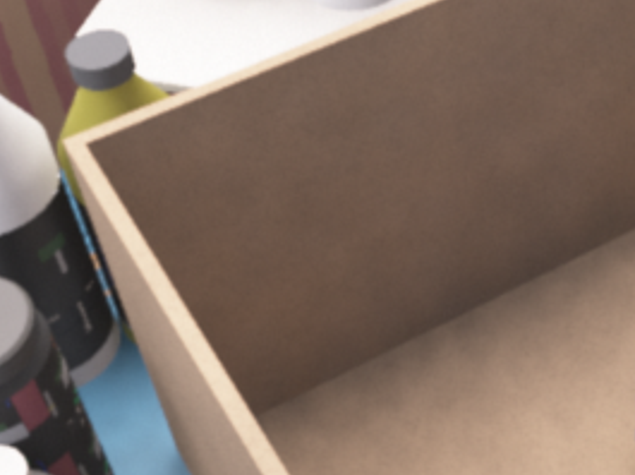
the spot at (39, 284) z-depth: 67 cm
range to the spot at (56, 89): 91 cm
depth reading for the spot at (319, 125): 59 cm
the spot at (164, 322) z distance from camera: 49 cm
